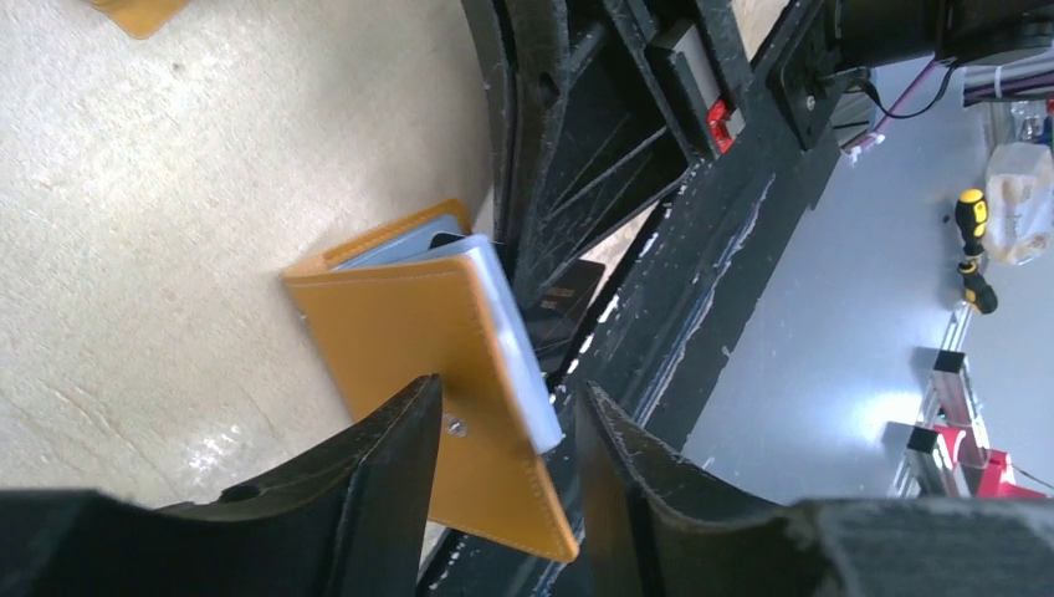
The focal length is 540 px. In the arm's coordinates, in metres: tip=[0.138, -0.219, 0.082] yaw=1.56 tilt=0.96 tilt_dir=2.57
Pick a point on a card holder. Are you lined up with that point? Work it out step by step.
Card holder: pixel (400, 326)
Spot straight below the gripper: (506, 390)
Error right in the picture ≈ -0.020 m
Error up in the picture ≈ 0.017 m
Picture right, in the arm's axes = (cos(yaw), sin(yaw)) = (cos(1.56), sin(1.56)) = (0.011, 1.000)
Picture up, in the arm's axes = (-sin(yaw), cos(yaw)) = (-1.000, 0.011)
Move = error right × picture right + error up × picture up = -0.020 × (0.011, 1.000) + 0.017 × (-1.000, 0.011) = (-0.017, -0.020) m
Target = tip + move = (0.138, -0.219) + (-0.017, -0.020) = (0.121, -0.239) m
Distance to move = √((-0.017)² + (-0.020)²) = 0.026 m
Lined up (within 0.02 m)? 0.026 ≥ 0.02, so no
